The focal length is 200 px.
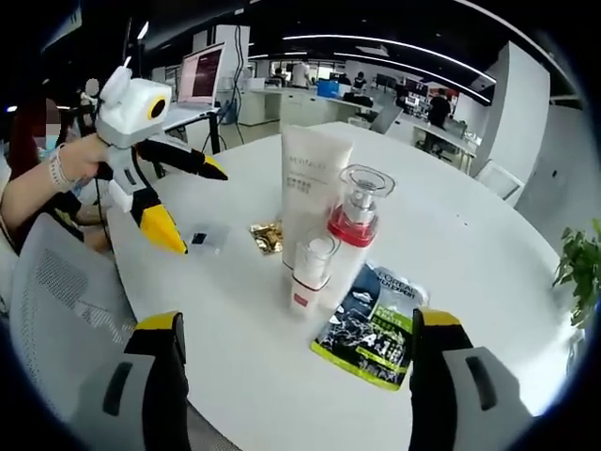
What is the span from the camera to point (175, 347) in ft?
0.216

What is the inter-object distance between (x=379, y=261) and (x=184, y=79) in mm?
907

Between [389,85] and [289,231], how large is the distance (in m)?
5.434

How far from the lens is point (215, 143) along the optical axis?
29.00 inches

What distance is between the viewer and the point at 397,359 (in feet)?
0.553

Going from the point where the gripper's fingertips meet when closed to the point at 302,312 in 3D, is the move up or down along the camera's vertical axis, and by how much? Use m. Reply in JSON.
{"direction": "down", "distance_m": 0.036}

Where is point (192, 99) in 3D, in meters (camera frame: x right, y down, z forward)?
(-0.393, -0.470, 0.547)

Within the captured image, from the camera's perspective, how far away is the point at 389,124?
5.240 feet

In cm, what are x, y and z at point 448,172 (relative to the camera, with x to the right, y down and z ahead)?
(66.2, -23.6, 66.6)

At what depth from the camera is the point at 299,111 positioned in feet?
8.333

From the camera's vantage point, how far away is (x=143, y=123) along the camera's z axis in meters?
0.130

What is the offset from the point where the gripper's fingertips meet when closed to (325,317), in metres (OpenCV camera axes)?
(0.021, 0.053, 0.089)

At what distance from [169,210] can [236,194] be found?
0.480ft

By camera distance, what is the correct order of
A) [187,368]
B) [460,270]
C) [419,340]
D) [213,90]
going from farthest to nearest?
[213,90]
[460,270]
[187,368]
[419,340]

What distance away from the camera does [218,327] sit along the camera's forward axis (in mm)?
195

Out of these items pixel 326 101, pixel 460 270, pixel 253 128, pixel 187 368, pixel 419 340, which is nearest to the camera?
pixel 419 340

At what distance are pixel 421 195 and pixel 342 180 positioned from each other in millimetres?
451

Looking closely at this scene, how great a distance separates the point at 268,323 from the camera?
0.678ft

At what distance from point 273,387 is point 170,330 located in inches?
5.55

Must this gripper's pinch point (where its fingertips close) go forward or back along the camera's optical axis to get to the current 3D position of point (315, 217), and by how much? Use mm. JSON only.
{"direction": "forward", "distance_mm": 42}

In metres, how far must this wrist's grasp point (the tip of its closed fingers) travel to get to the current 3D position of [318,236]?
0.052

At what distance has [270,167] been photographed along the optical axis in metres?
0.494

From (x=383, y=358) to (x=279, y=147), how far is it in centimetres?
61.5

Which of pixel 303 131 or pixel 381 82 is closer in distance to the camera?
pixel 303 131

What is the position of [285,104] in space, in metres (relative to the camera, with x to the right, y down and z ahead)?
(-0.184, -1.842, 2.614)

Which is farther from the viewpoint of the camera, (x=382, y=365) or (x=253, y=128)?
(x=253, y=128)

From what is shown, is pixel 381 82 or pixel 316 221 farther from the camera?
pixel 381 82
